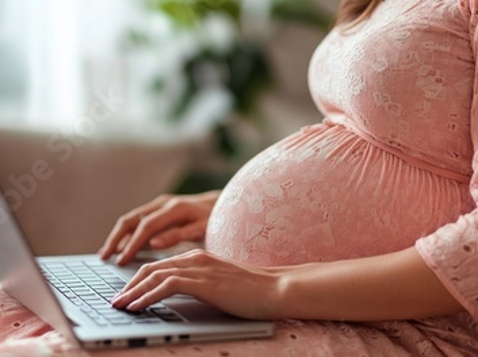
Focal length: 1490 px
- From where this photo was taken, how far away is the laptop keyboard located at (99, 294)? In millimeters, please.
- ~1424 mm
